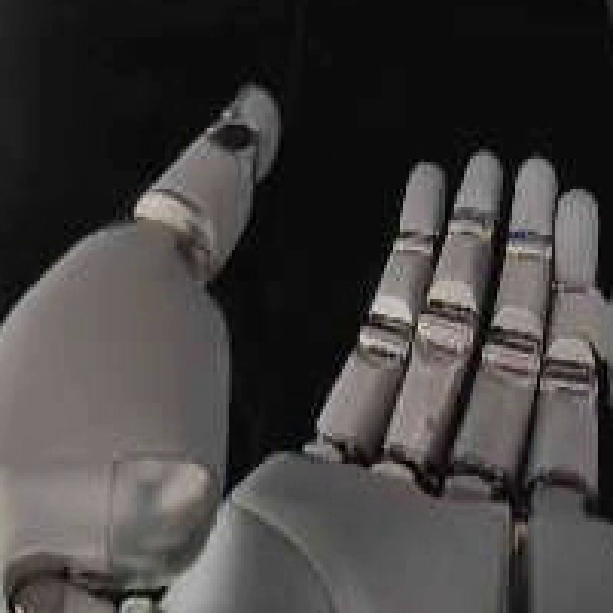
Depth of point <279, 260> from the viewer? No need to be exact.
0.59 meters.
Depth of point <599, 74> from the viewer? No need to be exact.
0.52 meters.
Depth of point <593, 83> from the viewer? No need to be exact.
0.52 meters.
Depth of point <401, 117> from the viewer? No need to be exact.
0.59 meters.
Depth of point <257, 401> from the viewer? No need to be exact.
0.56 meters.
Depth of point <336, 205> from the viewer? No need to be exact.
0.59 meters.
